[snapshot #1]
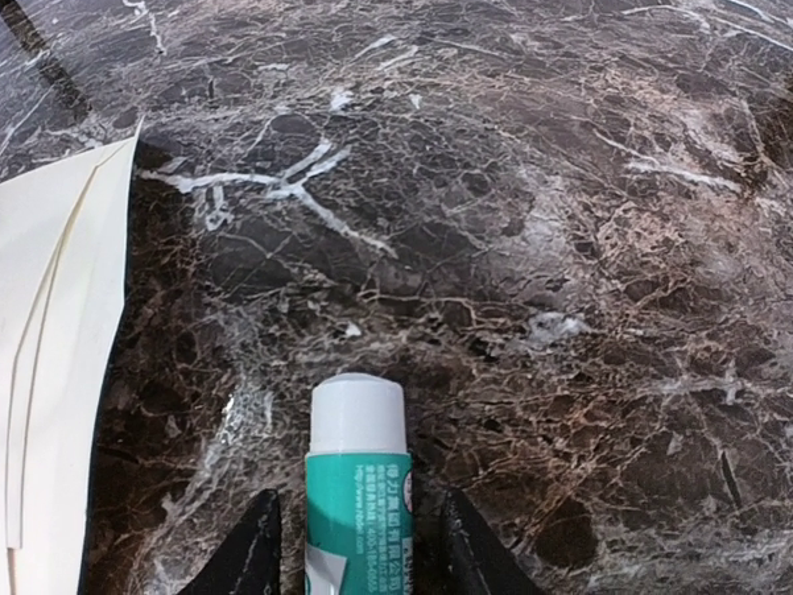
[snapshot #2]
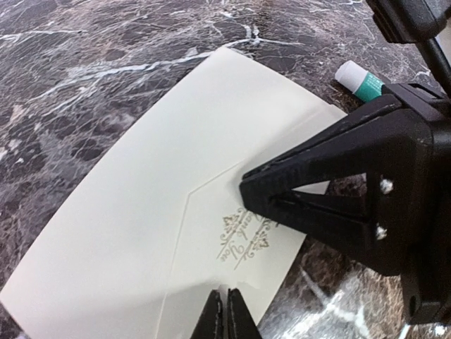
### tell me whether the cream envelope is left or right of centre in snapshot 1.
Left.

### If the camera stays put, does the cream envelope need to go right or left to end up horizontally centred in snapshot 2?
Right.

